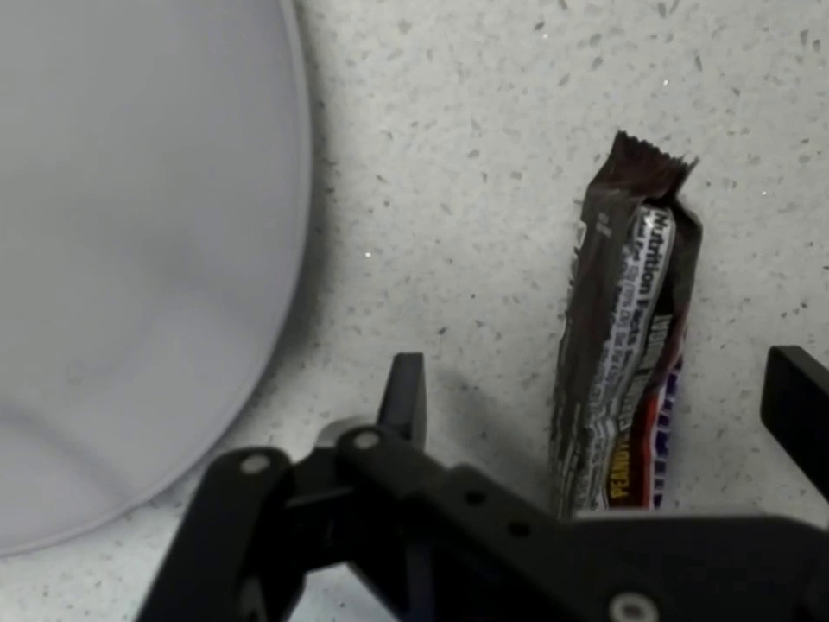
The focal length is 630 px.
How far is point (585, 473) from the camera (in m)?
0.17
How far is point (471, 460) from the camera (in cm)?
19.6
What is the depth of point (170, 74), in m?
0.16
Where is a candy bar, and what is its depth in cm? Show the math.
Position in the image: (622, 346)
Opposite edges: (565, 320), (684, 338)
Size in pixels = √((684 − 565)² + (338 − 320)²) = 120 px
True size ≈ 3.0 cm
Distance from the camera = focal length × true size / size in pixels = 630 × 3.0 / 120 = 15.8 cm
